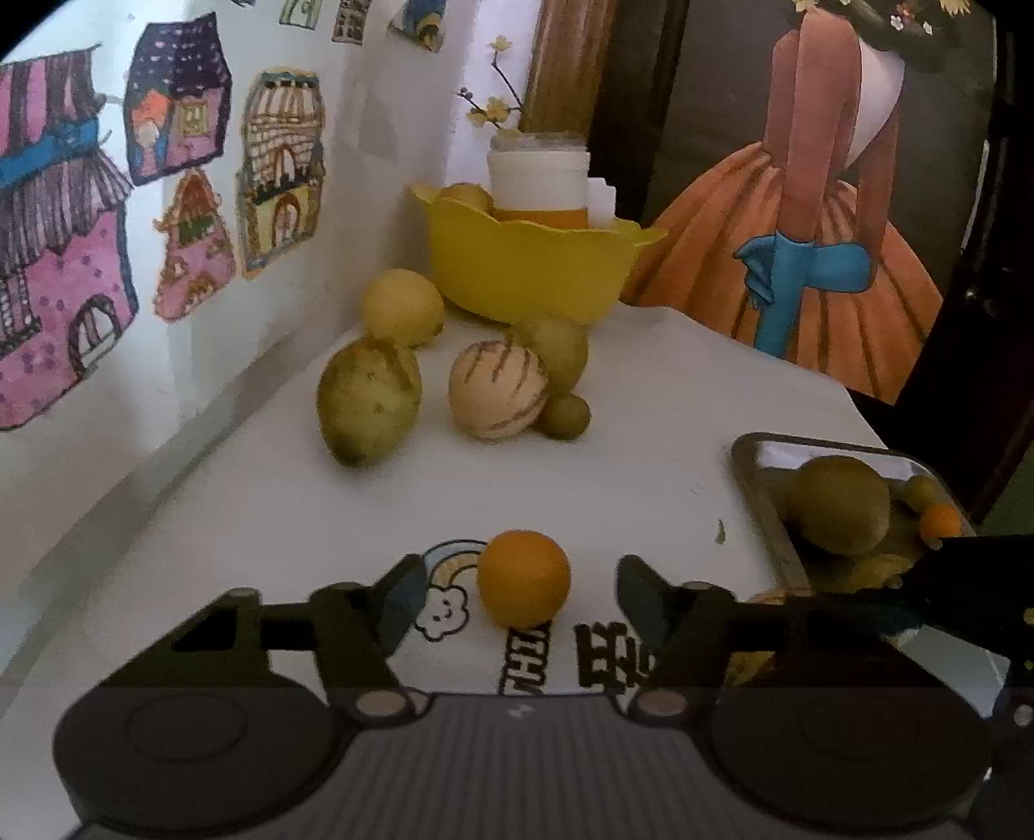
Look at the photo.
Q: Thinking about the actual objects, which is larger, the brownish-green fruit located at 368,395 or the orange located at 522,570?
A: the brownish-green fruit
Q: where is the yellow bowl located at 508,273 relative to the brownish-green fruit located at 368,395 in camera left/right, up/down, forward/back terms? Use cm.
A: right: 5.8 cm, up: 10.4 cm, forward: 12.9 cm
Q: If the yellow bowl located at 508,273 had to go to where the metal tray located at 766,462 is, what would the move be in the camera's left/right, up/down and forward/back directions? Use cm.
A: right: 16.9 cm, down: 13.6 cm, back: 4.8 cm
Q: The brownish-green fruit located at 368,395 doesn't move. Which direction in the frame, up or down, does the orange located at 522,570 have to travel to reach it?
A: up
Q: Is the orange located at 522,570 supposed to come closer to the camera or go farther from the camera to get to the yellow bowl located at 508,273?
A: farther
